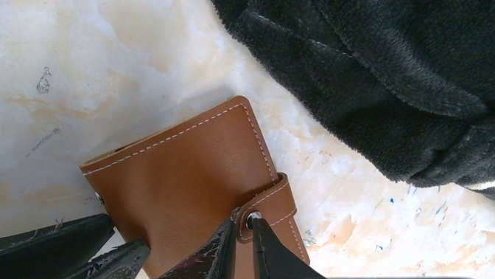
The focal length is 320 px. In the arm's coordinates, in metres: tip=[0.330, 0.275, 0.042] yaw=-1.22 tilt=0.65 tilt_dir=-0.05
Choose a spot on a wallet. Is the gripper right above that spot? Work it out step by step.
Wallet: at (194, 176)
Going straight down, the gripper lands at: (243, 221)
Error right in the picture: about -0.022 m
Error up in the picture: about 0.022 m
Picture right, in the arm's axes = (cos(yaw), sin(yaw)) = (cos(-1.22), sin(-1.22)) = (0.344, -0.939)
Picture up, in the arm's axes = (-sin(yaw), cos(yaw)) = (0.939, 0.344)
Move = error right * picture right + error up * picture up = -0.022 * (0.344, -0.939) + 0.022 * (0.939, 0.344) = (0.013, 0.028) m
Goal = tip + move = (0.330, 0.275) + (0.013, 0.028) = (0.343, 0.303) m
Length of the move = sqrt(0.013^2 + 0.028^2) = 0.031 m
Lined up (within 0.02 m)? 0.031 >= 0.02, so no
